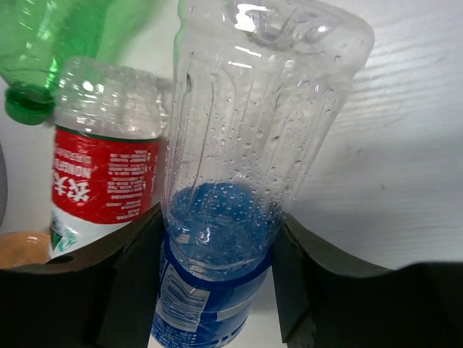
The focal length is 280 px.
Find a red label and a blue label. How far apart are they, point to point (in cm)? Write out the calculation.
Red label: pixel (103, 175), depth ≈ 16.1 cm
Blue label: pixel (201, 313), depth ≈ 12.3 cm
Offset across the image ≈ 8.5 cm
Depth offset = 16.1 - 12.3 = 3.8 cm
Distance = sqrt(offset across the image^2 + depth offset^2) = sqrt(8.5^2 + 3.8^2) = 9.3 cm
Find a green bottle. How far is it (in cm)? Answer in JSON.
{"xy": [45, 32], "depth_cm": 18.1}
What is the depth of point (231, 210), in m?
0.12
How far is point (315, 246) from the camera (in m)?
0.09
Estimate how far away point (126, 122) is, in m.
0.16
